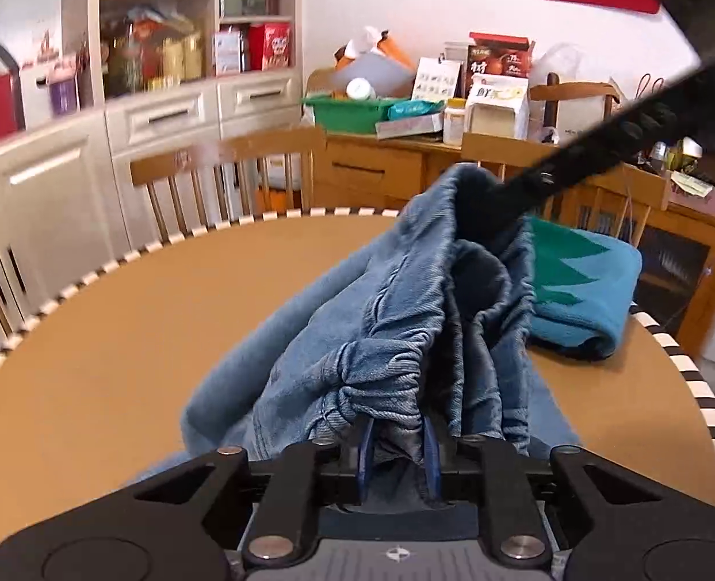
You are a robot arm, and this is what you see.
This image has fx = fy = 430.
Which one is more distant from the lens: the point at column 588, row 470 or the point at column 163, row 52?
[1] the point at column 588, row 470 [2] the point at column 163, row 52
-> 2
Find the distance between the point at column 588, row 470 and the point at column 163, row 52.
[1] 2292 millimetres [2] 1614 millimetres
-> 2
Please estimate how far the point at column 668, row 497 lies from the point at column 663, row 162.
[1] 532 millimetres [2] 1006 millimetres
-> 2
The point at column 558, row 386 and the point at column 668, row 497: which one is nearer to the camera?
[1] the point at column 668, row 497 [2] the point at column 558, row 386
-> 1
